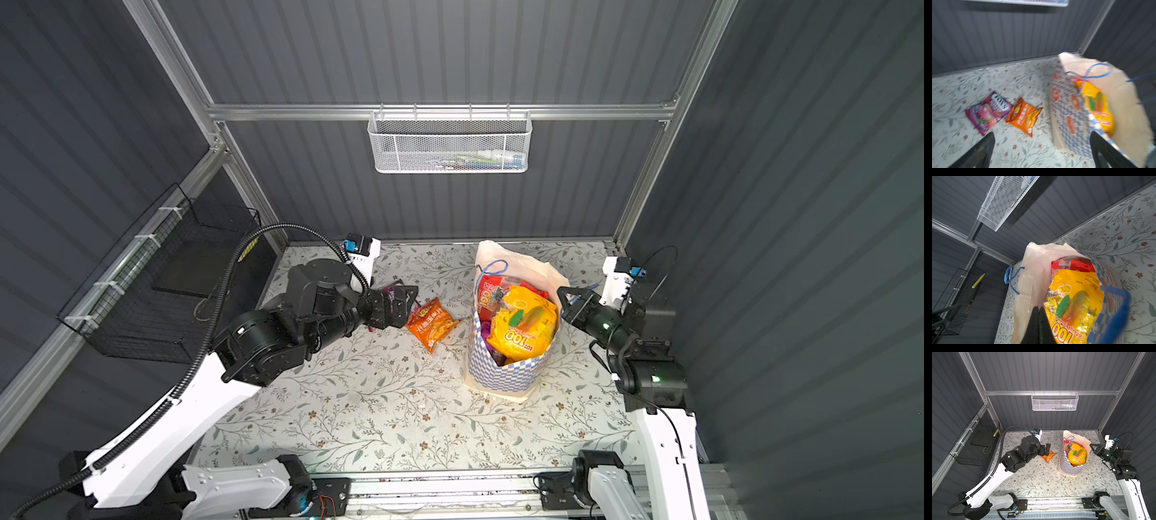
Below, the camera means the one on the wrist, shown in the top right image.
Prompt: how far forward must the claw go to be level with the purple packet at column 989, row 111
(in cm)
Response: 26.3 centimeters

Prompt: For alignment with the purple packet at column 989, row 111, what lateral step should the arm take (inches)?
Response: 8.8 inches left

